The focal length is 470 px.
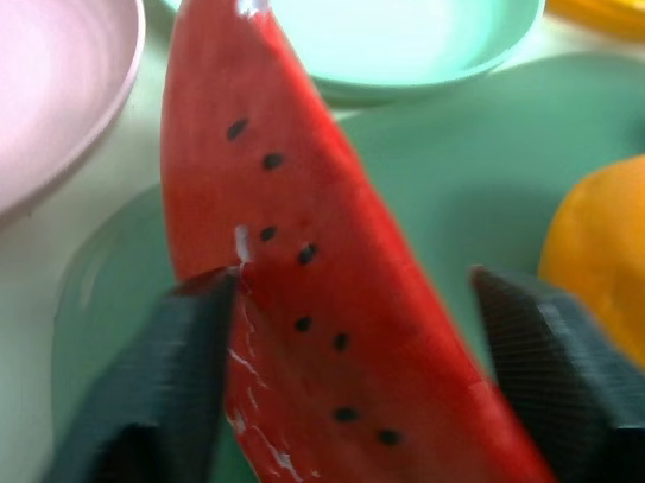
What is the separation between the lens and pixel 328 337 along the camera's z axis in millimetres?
79

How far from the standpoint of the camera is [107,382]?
0.062 meters

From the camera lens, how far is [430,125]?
20.4 centimetres

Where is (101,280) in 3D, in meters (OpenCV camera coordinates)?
(-0.069, 0.012, 0.146)

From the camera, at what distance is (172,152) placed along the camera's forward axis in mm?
117

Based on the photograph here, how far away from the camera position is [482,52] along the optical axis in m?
0.234

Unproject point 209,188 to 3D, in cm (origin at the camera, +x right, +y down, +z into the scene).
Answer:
(-2.5, -1.2, 10.4)

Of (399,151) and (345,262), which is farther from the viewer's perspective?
(399,151)

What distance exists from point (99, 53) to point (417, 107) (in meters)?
0.136

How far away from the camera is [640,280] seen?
4.93 inches

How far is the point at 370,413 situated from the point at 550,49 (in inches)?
9.75

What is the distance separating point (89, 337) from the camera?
137mm

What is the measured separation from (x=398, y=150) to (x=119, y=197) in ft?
0.359

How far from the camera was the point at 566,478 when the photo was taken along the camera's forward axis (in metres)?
0.066

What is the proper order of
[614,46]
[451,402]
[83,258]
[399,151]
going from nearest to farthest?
1. [451,402]
2. [83,258]
3. [399,151]
4. [614,46]

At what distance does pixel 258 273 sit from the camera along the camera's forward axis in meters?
0.096

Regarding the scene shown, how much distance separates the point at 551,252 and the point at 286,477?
105 millimetres

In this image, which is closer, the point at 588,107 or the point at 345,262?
the point at 345,262

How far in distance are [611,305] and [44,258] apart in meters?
0.171

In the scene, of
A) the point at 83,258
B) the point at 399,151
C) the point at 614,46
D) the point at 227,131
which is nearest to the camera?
the point at 227,131

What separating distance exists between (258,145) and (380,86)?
12.3 centimetres

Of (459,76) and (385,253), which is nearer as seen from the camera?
(385,253)

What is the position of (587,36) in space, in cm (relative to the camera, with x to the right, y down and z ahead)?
(14.9, -11.6, 26.4)
